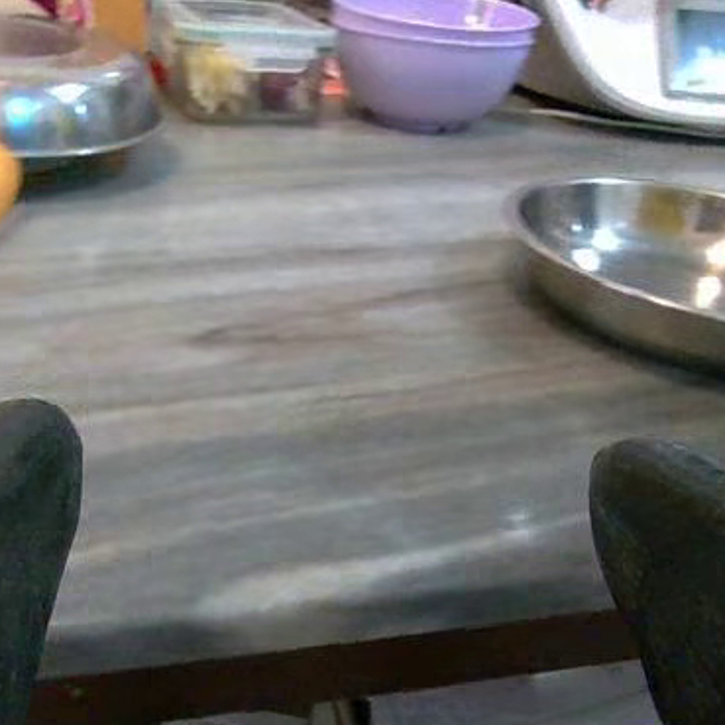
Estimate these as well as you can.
distance camera the lilac bowl seen at (423, 85)
Answer: 51.7 cm
More than 12 cm wide: is that true of the lilac bowl seen at (423, 85)?
Answer: nope
What is the maximum extent of the lilac bowl seen at (423, 85)?
Answer: 11.2 cm
